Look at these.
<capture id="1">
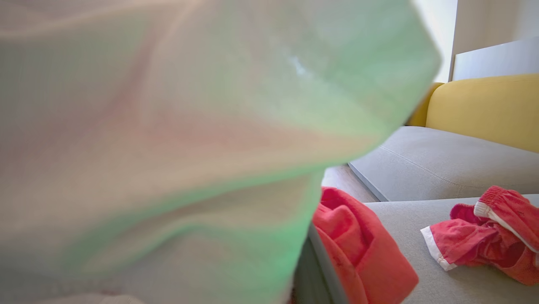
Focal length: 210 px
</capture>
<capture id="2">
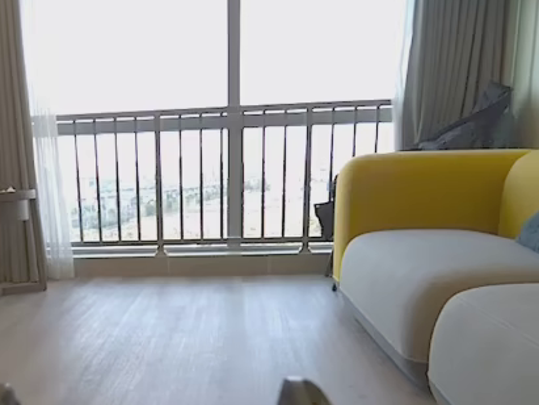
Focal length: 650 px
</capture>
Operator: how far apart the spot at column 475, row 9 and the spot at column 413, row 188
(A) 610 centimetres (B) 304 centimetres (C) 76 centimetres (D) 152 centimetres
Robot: (D)
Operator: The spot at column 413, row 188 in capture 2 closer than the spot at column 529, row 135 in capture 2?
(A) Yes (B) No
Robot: (A)
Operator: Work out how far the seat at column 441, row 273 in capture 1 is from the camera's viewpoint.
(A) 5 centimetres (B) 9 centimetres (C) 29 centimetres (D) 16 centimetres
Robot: (C)
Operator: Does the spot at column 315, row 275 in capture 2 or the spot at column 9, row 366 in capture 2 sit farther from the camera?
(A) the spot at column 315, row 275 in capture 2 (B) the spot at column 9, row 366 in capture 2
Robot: (A)
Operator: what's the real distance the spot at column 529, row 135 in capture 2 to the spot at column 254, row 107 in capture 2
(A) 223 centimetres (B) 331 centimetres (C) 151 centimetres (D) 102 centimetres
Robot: (C)
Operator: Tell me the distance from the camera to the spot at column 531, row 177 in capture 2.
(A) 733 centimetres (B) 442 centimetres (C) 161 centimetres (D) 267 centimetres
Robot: (D)
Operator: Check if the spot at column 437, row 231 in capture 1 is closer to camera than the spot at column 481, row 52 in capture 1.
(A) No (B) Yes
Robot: (B)
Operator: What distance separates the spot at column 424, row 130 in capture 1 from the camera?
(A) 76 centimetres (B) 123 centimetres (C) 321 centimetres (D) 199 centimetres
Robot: (B)
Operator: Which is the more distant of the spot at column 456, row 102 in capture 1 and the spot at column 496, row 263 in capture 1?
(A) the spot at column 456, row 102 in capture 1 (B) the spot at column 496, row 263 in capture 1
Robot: (A)
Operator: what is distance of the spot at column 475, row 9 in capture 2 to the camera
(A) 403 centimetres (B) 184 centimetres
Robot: (A)
